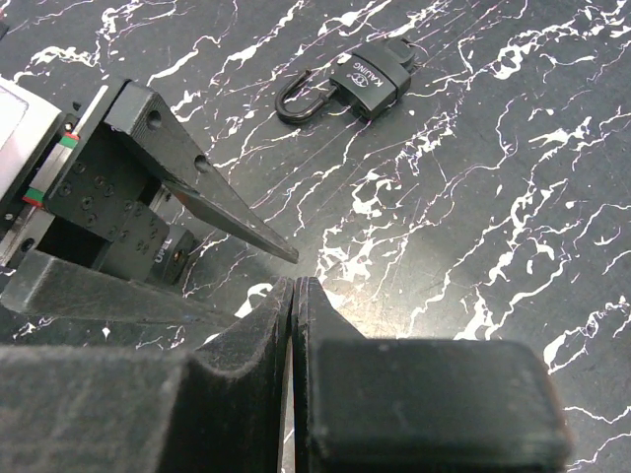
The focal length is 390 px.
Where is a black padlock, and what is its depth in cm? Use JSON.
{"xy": [376, 76], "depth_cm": 32.8}
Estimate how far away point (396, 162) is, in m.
0.34
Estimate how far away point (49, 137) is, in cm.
14.3
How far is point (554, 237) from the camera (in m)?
0.31
